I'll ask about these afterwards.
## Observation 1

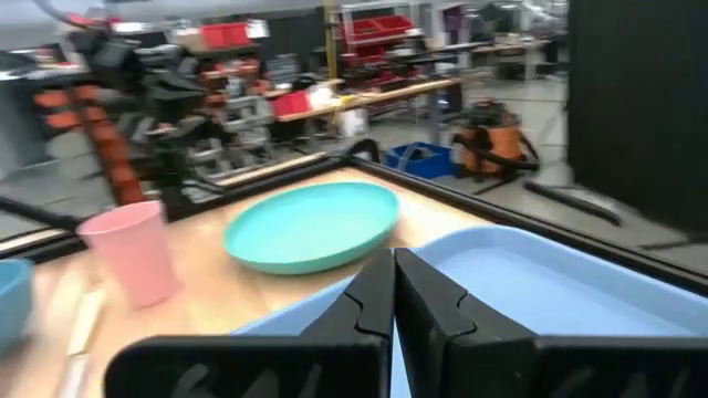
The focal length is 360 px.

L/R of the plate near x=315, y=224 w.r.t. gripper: left
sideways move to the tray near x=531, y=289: 15.2 cm to the right
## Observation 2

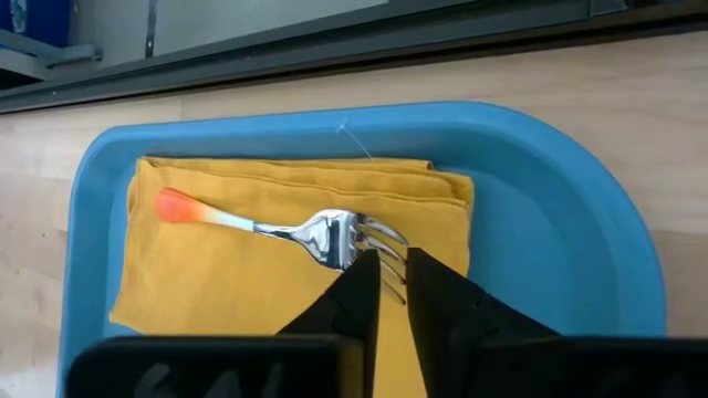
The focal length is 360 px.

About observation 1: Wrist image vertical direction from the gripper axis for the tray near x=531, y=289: down
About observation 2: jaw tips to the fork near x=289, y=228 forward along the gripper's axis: 5.7 cm
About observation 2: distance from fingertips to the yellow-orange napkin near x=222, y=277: 11.7 cm
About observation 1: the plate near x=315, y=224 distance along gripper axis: 40.3 cm
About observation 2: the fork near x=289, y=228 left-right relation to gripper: left
